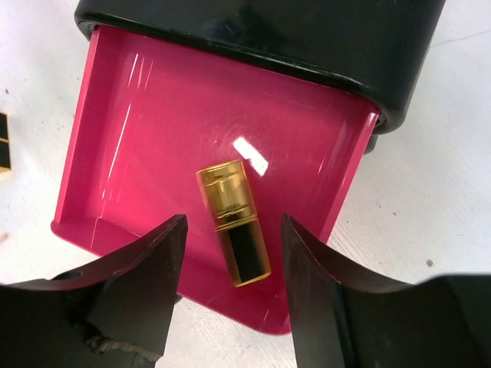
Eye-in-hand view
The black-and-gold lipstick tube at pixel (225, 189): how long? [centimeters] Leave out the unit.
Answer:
7.4
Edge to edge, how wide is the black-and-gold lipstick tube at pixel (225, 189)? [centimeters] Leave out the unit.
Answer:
2.6
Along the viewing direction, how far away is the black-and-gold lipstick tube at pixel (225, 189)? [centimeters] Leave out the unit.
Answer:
18.3
